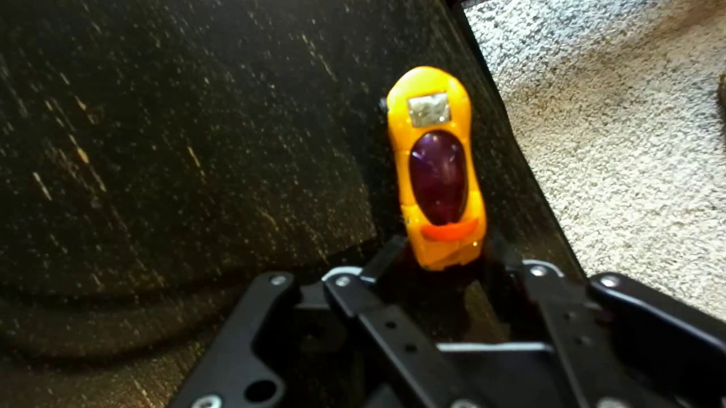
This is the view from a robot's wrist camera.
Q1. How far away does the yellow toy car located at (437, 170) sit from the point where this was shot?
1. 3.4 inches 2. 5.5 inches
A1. 2

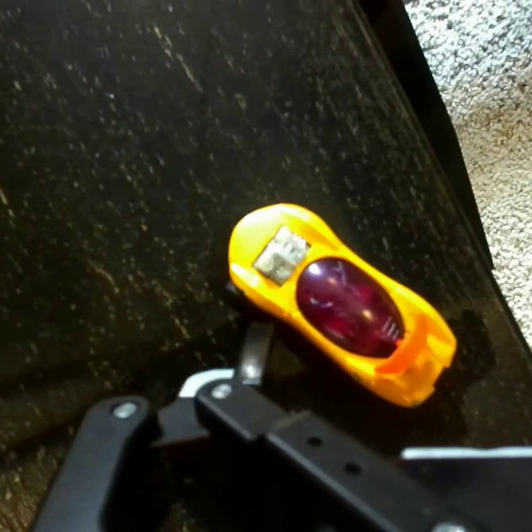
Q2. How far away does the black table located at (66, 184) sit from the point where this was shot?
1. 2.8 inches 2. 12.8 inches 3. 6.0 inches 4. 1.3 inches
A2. 3

